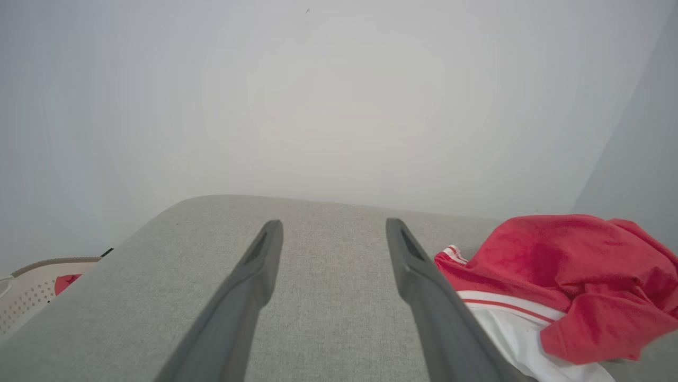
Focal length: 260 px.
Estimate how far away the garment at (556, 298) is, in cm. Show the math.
Physical span ≈ 13.2 cm
Opposite edges: (556, 216), (556, 356)
Span in pixels = 356 − 216 = 140 px
Distance = focal length × physical span ÷ span in pixels = 260 × 13.2 ÷ 140 = 24.5 cm
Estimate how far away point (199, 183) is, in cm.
64.6
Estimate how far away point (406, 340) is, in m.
0.237
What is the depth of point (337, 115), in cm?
58.4
